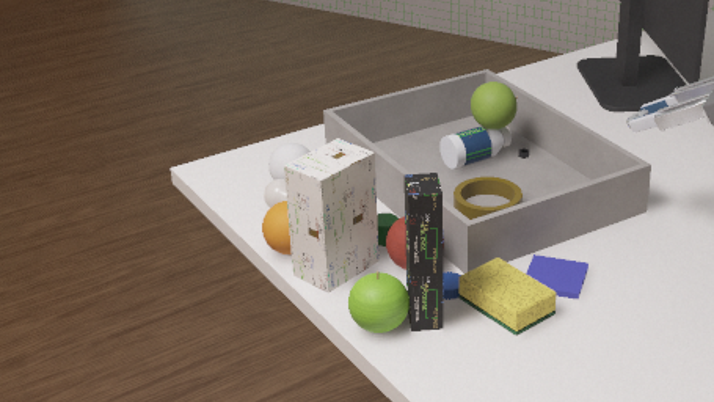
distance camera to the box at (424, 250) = 1.2 metres
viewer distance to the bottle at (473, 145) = 1.6 metres
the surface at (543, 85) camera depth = 1.8 metres
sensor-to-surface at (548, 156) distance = 1.6 metres
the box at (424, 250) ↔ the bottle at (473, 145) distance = 0.4 metres
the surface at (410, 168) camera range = 1.6 metres
